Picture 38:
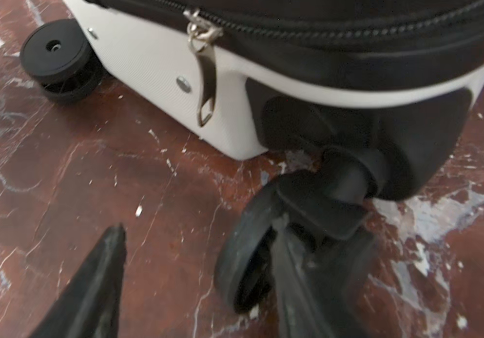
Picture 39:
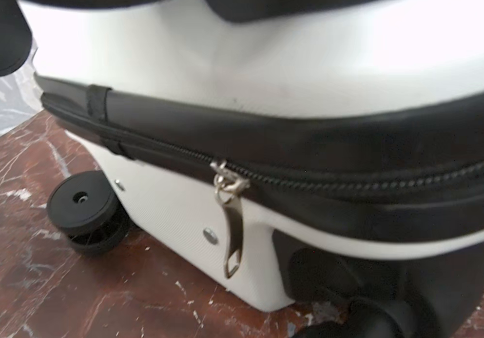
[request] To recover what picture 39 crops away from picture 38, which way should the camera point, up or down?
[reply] down
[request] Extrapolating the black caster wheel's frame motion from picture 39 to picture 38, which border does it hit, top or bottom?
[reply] top
